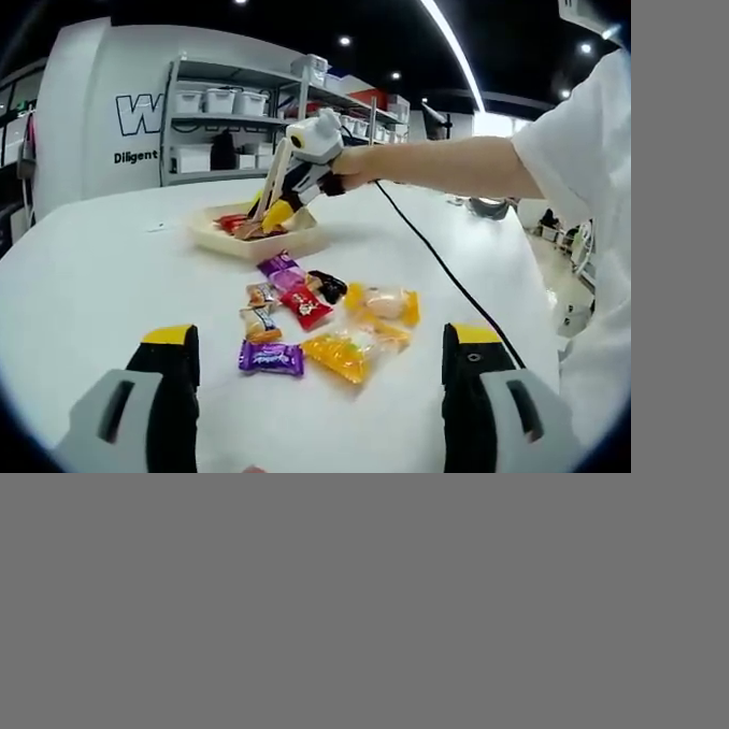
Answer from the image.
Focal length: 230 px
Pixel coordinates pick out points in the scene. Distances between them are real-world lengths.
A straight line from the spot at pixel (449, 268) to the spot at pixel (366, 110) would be 347.2 cm long.
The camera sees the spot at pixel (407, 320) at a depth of 18.1 cm.
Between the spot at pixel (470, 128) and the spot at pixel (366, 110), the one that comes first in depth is the spot at pixel (366, 110).
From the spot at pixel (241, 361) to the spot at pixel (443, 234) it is 46.1 cm.
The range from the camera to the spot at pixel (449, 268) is 28.9 cm.
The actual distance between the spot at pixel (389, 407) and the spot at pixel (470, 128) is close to 567.2 cm.
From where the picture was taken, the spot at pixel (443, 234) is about 44.1 cm away.
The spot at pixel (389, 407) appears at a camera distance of 10.5 cm.
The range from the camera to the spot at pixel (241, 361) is 12.9 cm.
